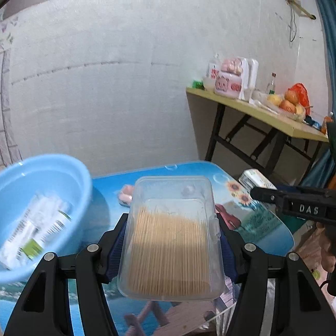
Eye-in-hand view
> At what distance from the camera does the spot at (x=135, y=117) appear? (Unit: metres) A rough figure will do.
0.74
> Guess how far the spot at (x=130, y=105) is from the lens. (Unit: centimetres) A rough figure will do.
70
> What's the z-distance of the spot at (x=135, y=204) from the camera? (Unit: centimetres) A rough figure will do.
12
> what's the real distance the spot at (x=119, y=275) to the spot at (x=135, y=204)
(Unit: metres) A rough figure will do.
0.06
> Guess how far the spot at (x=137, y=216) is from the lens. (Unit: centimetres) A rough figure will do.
11
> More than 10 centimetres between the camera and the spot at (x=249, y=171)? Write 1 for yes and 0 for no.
1
